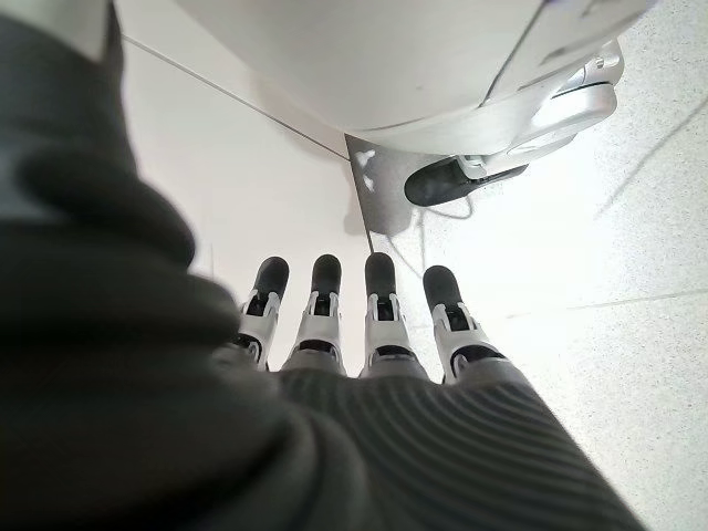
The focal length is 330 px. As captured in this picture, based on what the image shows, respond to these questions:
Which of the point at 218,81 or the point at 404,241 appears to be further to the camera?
the point at 404,241

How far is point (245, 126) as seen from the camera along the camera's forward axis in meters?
0.284

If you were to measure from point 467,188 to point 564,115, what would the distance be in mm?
293

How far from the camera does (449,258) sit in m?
0.550

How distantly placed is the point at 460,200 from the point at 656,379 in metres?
0.365

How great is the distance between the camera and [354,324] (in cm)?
42.4

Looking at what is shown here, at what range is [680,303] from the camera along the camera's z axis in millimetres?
430

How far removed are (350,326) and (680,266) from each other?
445 millimetres

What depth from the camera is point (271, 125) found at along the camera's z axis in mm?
328

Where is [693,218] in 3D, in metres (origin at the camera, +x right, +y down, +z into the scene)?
(0.478, -0.064, 0.419)

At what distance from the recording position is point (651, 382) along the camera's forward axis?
1.477 ft

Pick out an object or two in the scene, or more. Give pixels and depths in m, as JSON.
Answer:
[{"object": "floor", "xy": [620, 221], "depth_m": 0.453}]

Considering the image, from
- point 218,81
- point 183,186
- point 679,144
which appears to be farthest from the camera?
point 679,144

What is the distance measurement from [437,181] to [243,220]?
1.158 ft

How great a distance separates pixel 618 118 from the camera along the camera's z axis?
446 mm

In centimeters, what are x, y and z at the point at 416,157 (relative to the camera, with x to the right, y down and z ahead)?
(15.1, -18.4, 55.2)

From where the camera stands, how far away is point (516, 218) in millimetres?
506

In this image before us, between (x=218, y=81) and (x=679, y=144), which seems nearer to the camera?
(x=218, y=81)
